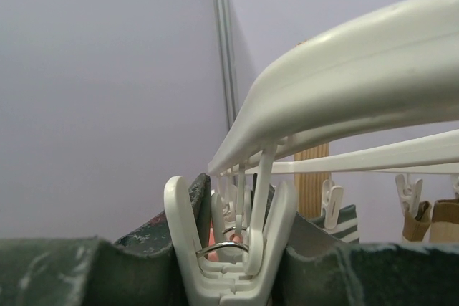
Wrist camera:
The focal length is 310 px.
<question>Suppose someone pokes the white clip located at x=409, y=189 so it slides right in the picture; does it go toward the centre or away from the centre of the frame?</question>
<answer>away from the centre</answer>
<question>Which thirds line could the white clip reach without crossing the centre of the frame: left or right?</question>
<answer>right</answer>
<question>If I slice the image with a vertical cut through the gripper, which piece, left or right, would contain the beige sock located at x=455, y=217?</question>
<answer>right</answer>
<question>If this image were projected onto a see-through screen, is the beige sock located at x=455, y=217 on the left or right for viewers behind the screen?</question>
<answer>left</answer>
